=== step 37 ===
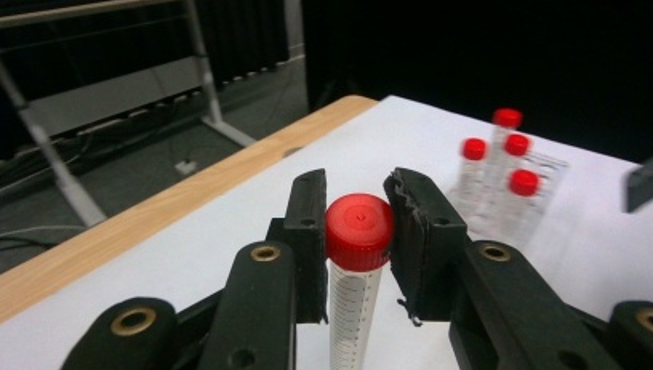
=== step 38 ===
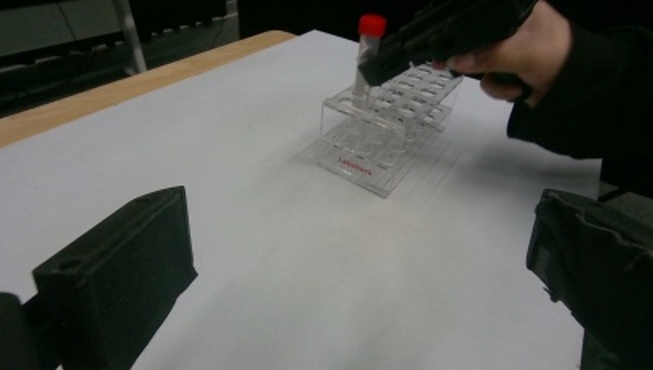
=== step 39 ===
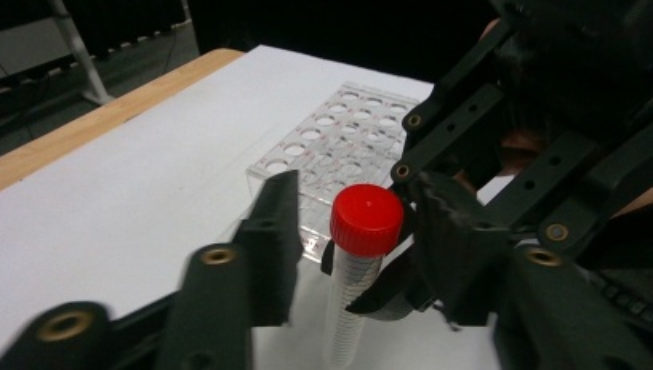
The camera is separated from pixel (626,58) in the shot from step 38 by 0.9 feet.
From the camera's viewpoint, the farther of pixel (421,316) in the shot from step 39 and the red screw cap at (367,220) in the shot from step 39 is pixel (421,316) in the shot from step 39.
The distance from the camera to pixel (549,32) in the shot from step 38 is 0.9 feet.
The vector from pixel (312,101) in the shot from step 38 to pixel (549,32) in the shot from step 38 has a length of 0.9 feet.
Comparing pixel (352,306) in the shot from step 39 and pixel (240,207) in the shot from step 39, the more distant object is pixel (240,207) in the shot from step 39.
